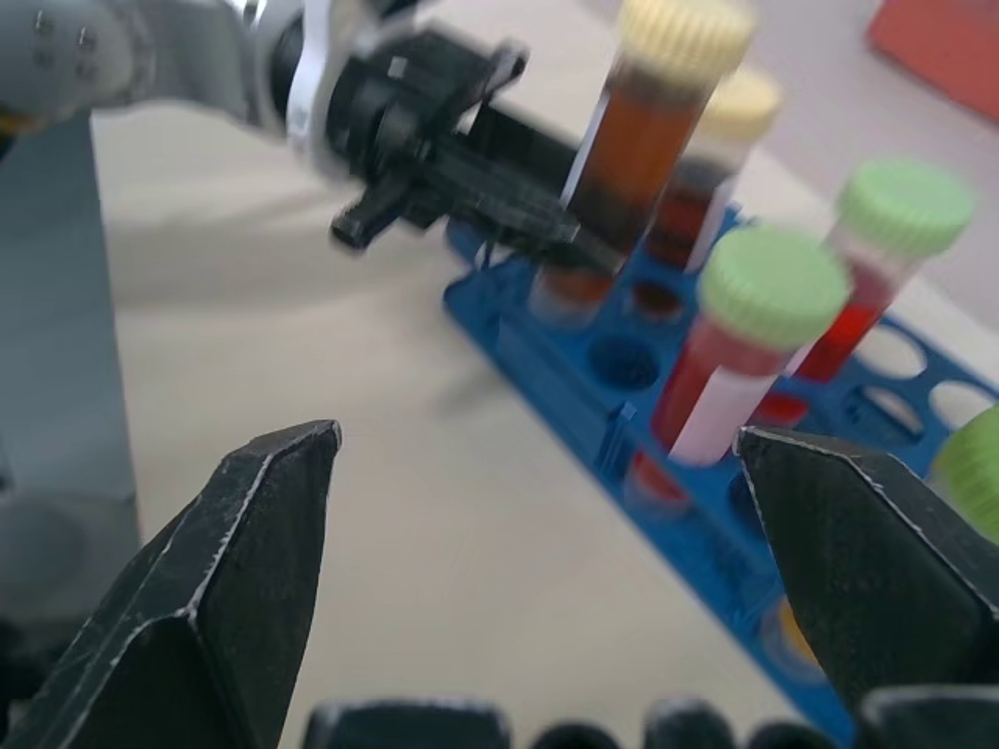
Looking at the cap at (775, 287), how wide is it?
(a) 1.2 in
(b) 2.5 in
(a)
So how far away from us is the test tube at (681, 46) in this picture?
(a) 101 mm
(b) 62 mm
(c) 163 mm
(c)
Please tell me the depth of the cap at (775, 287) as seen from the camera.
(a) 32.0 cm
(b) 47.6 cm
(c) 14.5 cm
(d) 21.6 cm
(c)
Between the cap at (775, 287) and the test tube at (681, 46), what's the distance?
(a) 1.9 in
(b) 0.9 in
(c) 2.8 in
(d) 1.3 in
(c)
